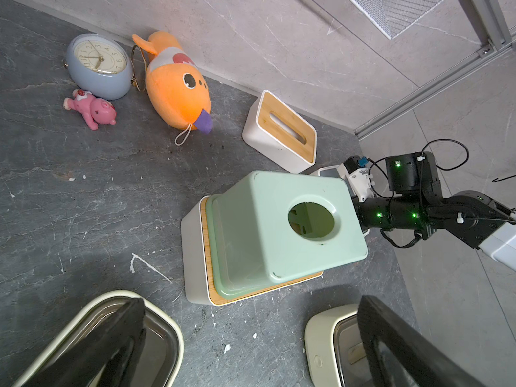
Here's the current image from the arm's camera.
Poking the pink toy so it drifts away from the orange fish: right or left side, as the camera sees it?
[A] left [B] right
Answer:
B
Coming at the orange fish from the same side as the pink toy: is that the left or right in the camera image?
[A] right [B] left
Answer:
B
